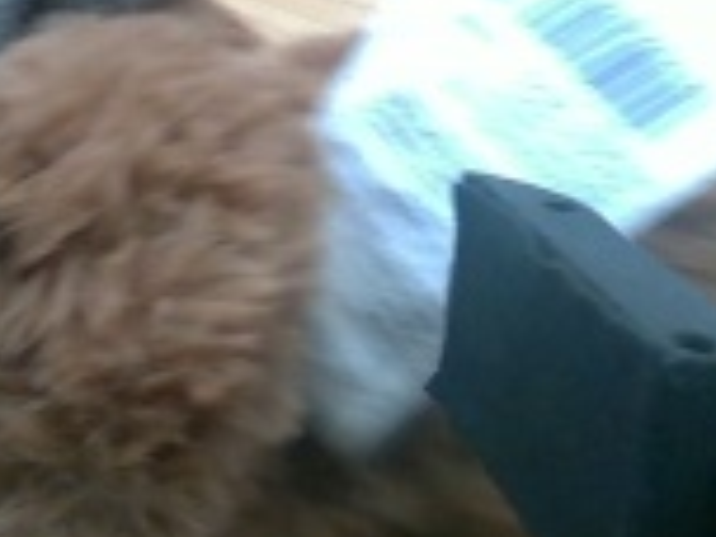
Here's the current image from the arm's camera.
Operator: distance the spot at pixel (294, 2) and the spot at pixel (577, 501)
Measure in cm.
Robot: 37.6 centimeters
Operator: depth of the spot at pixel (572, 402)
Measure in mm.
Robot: 85 millimeters
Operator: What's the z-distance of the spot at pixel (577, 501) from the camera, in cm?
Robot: 8.5 centimeters
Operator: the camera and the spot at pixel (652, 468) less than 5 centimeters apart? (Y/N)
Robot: N
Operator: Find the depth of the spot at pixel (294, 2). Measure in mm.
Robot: 435 millimeters
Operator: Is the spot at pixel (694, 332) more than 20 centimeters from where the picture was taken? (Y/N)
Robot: N
